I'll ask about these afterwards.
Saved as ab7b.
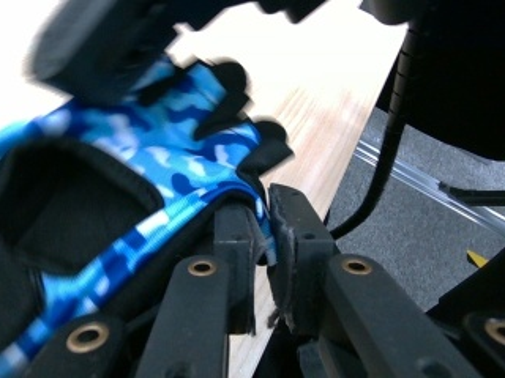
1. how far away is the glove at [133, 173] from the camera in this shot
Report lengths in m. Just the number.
0.091
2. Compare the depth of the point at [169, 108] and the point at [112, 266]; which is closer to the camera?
point at [112, 266]
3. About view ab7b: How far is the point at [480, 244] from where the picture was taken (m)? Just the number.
1.278
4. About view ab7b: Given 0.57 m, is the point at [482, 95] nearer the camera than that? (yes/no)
no
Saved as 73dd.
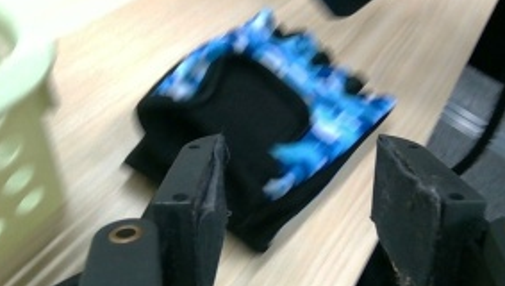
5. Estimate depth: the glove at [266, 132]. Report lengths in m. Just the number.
0.169
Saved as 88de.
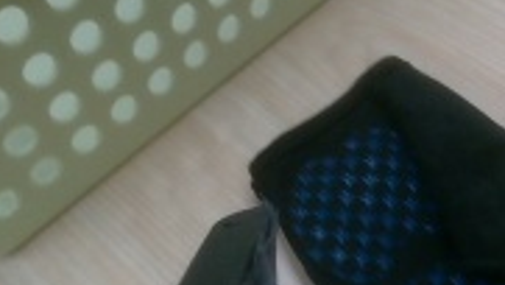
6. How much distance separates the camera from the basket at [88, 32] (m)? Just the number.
0.172
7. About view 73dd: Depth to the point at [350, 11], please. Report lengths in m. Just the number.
0.190
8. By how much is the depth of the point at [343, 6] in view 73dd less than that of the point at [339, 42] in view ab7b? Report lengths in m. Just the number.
0.114
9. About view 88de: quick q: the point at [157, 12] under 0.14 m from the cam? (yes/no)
no
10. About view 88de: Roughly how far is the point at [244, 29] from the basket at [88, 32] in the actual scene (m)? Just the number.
0.061
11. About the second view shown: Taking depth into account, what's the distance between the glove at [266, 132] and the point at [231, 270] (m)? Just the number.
0.059
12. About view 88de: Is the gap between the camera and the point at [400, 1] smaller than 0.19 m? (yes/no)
no
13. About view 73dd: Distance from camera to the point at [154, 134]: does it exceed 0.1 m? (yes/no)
yes
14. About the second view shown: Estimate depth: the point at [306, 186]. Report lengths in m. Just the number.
0.162
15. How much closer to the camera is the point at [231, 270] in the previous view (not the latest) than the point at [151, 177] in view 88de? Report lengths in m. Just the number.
0.056
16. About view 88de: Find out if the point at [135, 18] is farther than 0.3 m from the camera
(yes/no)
no
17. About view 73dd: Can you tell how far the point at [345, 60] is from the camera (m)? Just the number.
0.245
